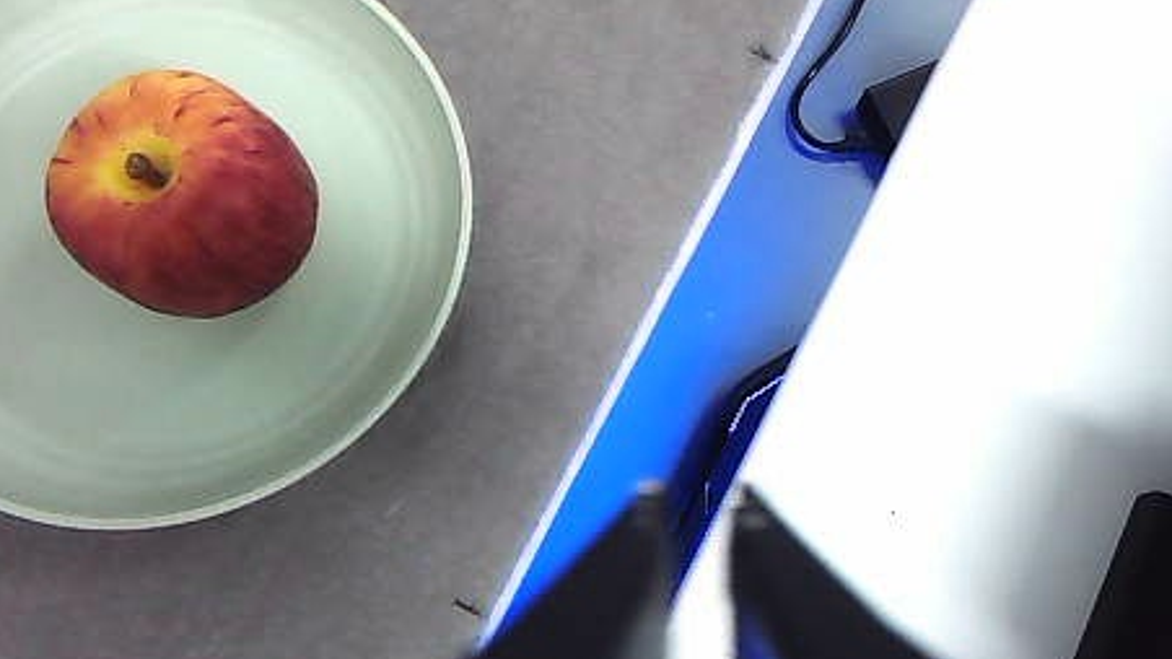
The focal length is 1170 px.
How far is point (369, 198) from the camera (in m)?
0.40
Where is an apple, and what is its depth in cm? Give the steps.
Location: (180, 198)
Edges: (73, 123), (293, 270)
Size in the image = √((293 - 73)² + (270 - 123)²) = 265 px
Physical size ≈ 7.5 cm
Distance = focal length × physical size / size in the image = 1170 × 7.5 / 265 = 33.1 cm
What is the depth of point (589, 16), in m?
0.43
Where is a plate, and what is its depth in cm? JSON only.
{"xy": [66, 406], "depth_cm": 37.0}
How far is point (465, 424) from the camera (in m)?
0.39
